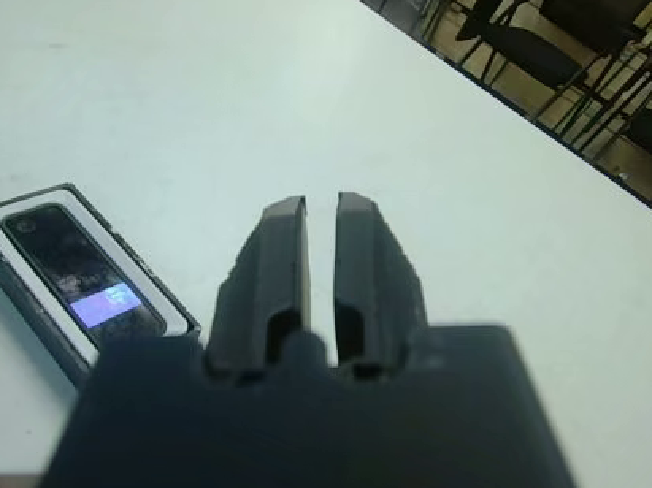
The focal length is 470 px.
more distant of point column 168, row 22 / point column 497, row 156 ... point column 497, row 156
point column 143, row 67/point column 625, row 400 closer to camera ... point column 625, row 400
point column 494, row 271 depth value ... 36.1cm
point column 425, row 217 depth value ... 37.6cm
